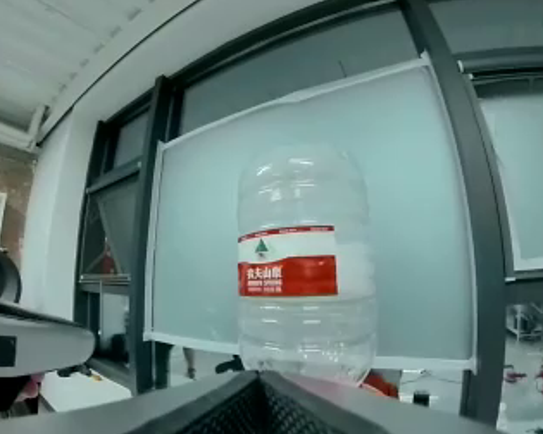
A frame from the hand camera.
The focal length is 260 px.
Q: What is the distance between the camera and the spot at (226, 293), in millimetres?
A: Close to 1152 millimetres.
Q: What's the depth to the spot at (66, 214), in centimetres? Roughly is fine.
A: It's roughly 173 centimetres from the lens.
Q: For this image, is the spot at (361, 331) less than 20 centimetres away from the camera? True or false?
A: False.
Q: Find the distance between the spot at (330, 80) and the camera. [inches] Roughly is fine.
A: About 47 inches.
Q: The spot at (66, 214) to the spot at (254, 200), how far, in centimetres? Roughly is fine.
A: Approximately 207 centimetres.
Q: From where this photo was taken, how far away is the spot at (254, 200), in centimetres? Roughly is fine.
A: It's about 41 centimetres away.
